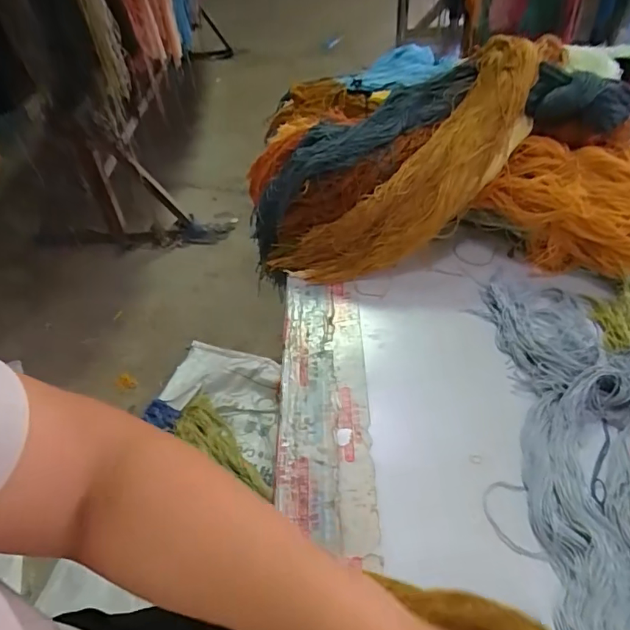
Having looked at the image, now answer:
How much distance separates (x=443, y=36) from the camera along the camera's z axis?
8.317 feet

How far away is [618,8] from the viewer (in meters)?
1.397

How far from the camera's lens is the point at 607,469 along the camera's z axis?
0.384 m

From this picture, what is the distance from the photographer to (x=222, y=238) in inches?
65.66

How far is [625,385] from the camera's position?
0.416 m

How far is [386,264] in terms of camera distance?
22.48 inches

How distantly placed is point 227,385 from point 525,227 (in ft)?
2.738

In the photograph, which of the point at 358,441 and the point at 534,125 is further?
the point at 534,125

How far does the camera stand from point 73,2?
1.248m

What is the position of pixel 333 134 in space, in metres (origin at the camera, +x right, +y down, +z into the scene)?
(0.022, -0.211, 0.586)

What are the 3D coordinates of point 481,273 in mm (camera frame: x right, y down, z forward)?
(195, -48, 573)

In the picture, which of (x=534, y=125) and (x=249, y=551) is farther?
(x=534, y=125)

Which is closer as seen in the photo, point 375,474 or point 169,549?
point 169,549

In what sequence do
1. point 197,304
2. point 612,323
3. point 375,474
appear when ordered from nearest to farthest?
point 375,474
point 612,323
point 197,304

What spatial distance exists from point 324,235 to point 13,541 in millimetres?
413

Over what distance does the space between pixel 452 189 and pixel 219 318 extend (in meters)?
0.991

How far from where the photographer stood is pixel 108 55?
1331mm

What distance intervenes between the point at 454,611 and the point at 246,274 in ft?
4.050

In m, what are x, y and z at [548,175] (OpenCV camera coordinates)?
(0.251, -0.149, 0.533)

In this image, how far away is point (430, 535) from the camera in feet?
1.186

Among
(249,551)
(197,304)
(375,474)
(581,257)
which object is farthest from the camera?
(197,304)

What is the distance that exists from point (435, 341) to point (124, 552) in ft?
1.110

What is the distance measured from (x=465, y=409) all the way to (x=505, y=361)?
0.074 m
